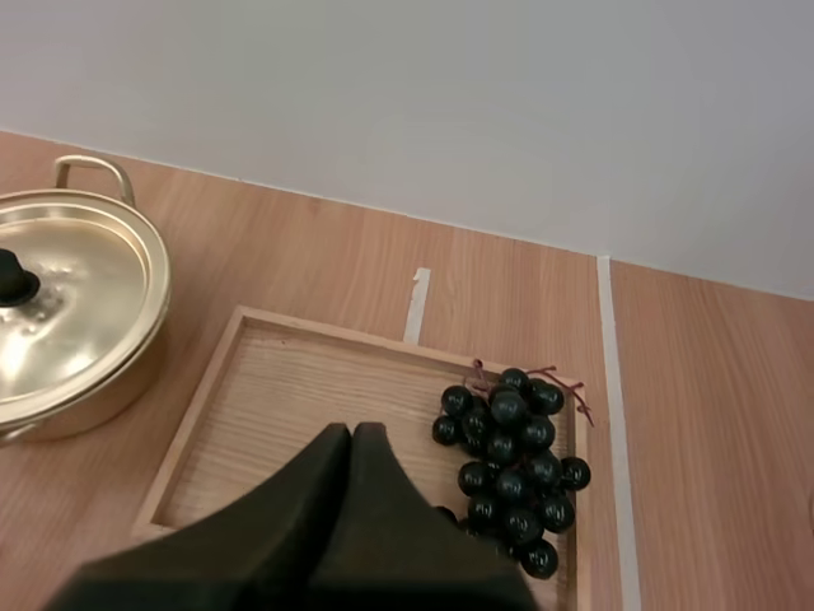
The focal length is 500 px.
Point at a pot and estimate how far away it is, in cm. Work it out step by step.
Pixel: (83, 257)
Edges: (85, 157), (85, 430)
Apparent size = 430 - 157 = 273 px
True size ≈ 18.2 cm
Distance = focal length · true size / apparent size = 500 · 18.2 / 273 = 33.3 cm
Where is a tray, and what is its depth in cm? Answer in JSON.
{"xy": [284, 376], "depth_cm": 35.0}
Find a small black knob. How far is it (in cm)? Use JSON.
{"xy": [18, 283], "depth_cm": 27.6}
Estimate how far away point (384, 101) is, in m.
0.37
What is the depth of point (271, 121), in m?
0.41
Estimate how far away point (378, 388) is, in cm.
35.3
